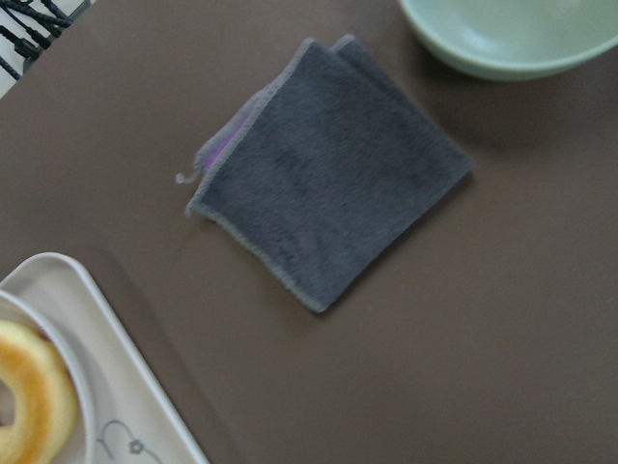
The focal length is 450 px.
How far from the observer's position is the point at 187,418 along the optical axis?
272 millimetres

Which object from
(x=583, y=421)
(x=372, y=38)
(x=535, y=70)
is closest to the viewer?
(x=535, y=70)

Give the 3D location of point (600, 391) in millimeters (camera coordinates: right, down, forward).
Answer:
(144, 80, 221)

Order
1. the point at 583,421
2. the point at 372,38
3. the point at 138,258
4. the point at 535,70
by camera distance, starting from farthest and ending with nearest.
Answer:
the point at 138,258 → the point at 372,38 → the point at 583,421 → the point at 535,70

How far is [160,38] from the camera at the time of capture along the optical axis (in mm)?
299

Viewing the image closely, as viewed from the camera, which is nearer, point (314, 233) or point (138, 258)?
point (314, 233)

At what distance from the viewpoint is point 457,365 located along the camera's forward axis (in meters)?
0.238

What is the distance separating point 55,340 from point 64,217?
82 millimetres

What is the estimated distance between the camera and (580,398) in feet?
0.732

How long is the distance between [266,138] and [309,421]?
16.6 cm

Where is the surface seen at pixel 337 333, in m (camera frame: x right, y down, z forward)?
(0.016, 0.059, 0.254)

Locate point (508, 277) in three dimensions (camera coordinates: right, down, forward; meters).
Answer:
(0.104, 0.025, 0.235)

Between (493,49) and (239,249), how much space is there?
7.21 inches

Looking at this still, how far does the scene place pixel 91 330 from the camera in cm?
29.2

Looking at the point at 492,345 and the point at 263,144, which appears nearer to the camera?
the point at 492,345

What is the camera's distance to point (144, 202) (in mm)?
291

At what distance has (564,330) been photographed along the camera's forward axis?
227 millimetres

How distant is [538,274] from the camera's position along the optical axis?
232 millimetres

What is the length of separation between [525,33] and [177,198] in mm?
224

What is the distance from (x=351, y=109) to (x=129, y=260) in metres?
0.170

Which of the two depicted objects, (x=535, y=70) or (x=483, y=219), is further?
(x=483, y=219)

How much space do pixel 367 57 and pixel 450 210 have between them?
9.8 centimetres

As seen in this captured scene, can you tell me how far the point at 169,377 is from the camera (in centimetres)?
27.7
